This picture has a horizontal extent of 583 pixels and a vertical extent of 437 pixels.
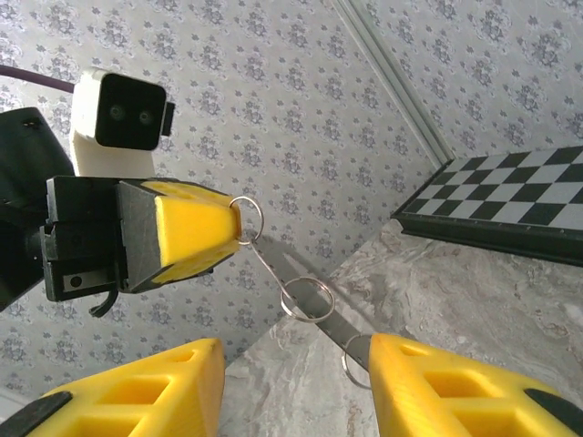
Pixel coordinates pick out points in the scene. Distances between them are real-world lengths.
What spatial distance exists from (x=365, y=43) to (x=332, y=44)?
71 mm

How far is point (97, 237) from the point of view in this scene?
19.8 centimetres

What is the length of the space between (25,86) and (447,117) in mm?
814

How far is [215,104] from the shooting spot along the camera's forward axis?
2.319 ft

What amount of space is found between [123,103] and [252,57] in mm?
578

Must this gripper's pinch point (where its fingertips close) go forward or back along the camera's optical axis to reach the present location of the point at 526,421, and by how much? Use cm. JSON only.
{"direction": "back", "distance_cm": 3.8}

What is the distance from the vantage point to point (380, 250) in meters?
0.69

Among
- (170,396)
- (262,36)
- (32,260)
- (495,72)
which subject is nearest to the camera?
(170,396)

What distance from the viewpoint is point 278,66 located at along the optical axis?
73.2cm

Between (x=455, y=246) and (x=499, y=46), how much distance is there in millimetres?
322

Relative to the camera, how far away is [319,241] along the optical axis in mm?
797

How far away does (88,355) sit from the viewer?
69.0cm

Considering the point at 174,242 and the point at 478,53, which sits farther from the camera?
the point at 478,53

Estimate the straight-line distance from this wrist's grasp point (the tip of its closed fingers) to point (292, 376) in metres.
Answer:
0.51

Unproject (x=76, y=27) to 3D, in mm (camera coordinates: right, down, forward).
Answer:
(-386, -343, 631)

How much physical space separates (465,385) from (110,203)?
7.70 inches

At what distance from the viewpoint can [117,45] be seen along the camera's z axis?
65.1 cm

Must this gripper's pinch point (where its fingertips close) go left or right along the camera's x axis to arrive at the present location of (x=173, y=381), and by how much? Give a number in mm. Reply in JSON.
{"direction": "left", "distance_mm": 24}

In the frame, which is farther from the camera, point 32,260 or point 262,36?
point 262,36

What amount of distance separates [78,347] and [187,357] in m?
0.75

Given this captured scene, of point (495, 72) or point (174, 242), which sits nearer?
point (174, 242)

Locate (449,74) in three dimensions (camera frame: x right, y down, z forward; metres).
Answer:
(0.299, -0.276, 0.673)

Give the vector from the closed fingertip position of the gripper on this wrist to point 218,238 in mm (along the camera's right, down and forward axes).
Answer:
(-37, -26, 80)

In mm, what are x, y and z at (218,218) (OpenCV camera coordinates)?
(-36, 0, 173)

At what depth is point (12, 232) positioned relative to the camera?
26.0 centimetres

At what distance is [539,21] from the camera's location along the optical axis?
19.00 inches

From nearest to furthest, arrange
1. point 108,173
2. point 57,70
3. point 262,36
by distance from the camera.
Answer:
point 108,173 < point 57,70 < point 262,36
